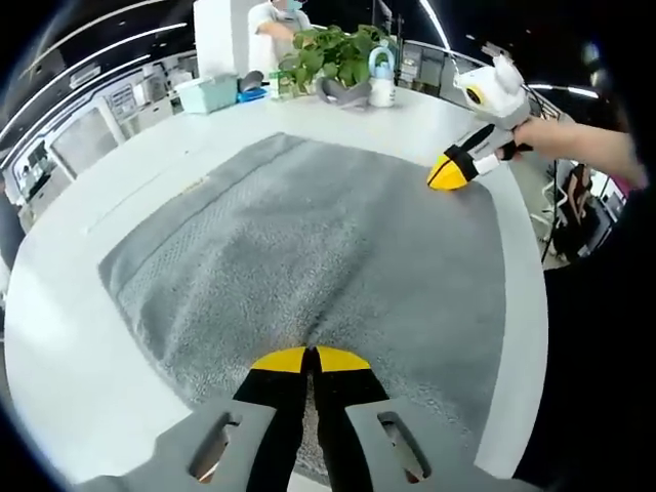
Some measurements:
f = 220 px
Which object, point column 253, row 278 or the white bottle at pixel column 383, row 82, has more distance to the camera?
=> white bottle at pixel column 383, row 82
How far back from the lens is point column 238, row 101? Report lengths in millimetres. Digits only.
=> 619
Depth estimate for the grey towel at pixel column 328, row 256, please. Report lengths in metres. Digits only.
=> 0.164
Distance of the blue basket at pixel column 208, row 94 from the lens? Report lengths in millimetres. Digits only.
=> 502
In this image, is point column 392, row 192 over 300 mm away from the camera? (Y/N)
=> N
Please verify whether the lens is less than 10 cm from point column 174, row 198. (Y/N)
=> N
